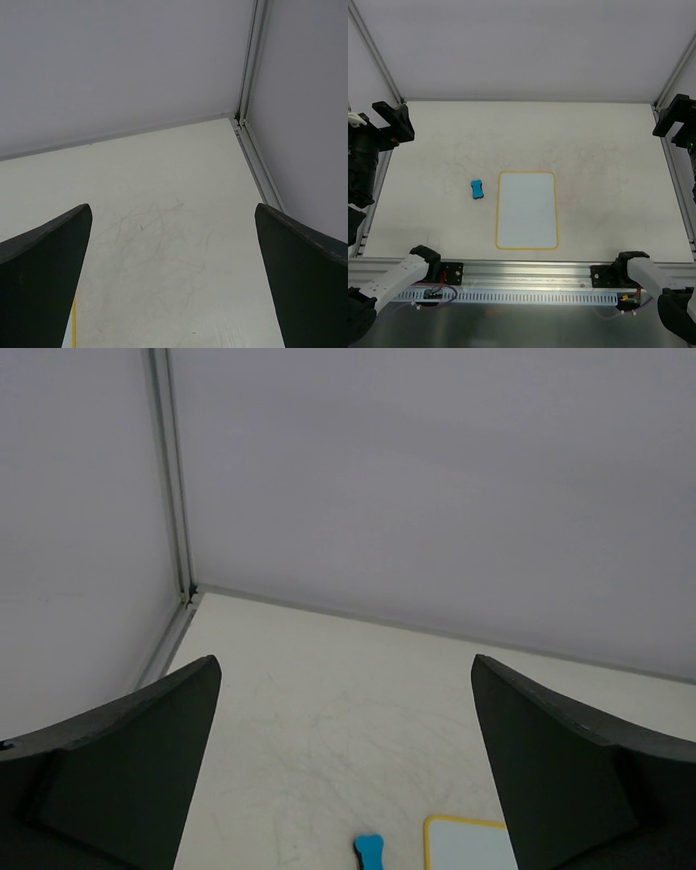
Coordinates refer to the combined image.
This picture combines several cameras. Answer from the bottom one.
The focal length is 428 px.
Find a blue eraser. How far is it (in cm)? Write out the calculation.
Location: (370, 855)
Endpoints: (355, 852), (382, 852)
Apparent span = 382 - 355 = 27 px
Actual span ≈ 3.6 cm
Depth = focal length * actual span / apparent span = 428 * 3.6 / 27 = 57.1 cm
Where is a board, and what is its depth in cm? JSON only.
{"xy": [468, 846], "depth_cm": 59.8}
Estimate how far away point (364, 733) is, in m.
0.70
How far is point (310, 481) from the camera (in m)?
0.70
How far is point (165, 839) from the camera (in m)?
0.11
